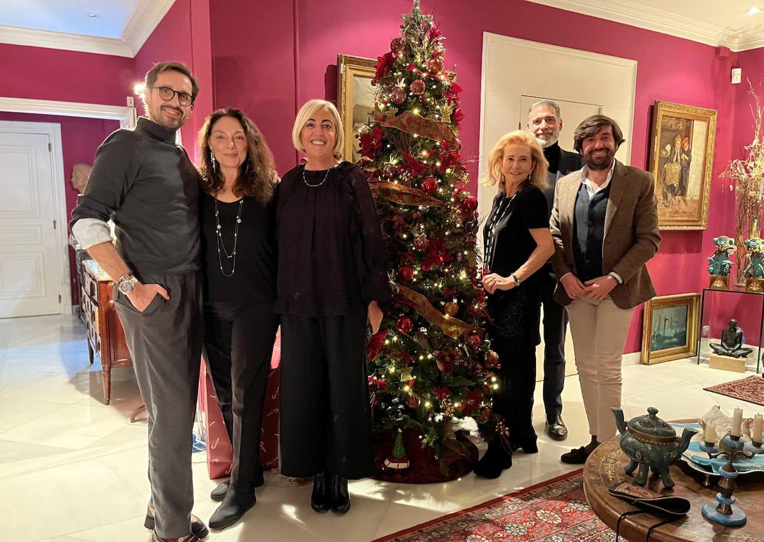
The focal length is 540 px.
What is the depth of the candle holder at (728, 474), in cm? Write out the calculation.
Edges: (726, 435), (730, 527)
True size ~ 23.9 cm
Apparent size = sqrt((730 - 726)**2 + (527 - 435)**2) = 92 px
Distance from the camera = focal length * true size / apparent size = 540 * 23.9 / 92 = 140.3 cm
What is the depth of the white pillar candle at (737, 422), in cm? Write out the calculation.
Edges: (737, 407), (736, 437)
True size ~ 8.6 cm
Apparent size = sqrt((737 - 736)**2 + (437 - 407)**2) = 30 px
Distance from the camera = focal length * true size / apparent size = 540 * 8.6 / 30 = 154.8 cm
